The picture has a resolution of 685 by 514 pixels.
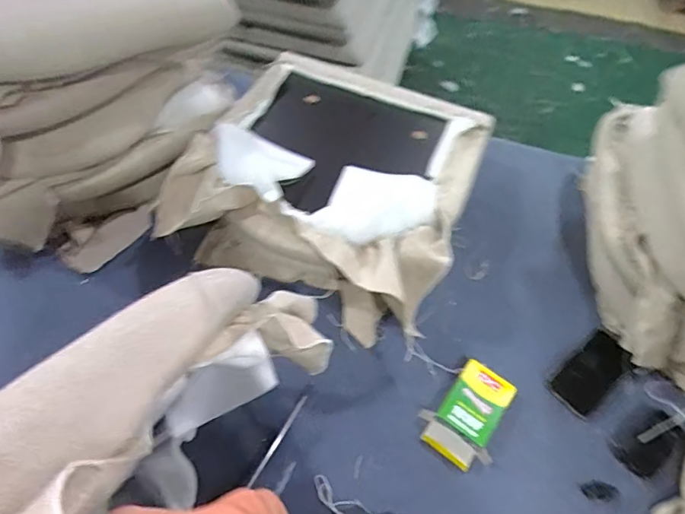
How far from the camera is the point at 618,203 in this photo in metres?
0.81

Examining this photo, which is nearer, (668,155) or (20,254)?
(668,155)

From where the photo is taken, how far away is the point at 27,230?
782 millimetres

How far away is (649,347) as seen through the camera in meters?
0.70

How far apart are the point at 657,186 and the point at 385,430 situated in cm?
56.5

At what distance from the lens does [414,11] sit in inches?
79.28

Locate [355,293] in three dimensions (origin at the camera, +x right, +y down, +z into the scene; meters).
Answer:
(0.021, 0.062, 0.790)

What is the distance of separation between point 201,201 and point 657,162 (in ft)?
2.34

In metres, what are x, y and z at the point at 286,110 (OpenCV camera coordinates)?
(-0.103, -0.269, 0.871)

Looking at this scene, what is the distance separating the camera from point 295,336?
1.587 ft

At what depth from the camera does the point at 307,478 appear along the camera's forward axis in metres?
0.64

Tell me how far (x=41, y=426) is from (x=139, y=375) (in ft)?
0.19

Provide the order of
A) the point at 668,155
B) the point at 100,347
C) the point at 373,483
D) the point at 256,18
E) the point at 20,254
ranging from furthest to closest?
the point at 256,18, the point at 20,254, the point at 668,155, the point at 373,483, the point at 100,347

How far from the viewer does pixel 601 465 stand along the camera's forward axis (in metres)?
0.68

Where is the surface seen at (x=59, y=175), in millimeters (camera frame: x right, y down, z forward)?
(-453, -131, 759)

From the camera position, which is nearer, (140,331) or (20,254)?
(140,331)

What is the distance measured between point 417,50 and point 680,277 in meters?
1.85

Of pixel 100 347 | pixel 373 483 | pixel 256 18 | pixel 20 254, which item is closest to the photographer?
pixel 100 347

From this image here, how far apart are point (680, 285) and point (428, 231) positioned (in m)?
0.36

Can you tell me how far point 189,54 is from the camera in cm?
78.6

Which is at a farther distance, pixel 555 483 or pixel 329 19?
pixel 329 19

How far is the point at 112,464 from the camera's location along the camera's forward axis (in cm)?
22.7

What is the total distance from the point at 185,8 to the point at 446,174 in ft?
1.61
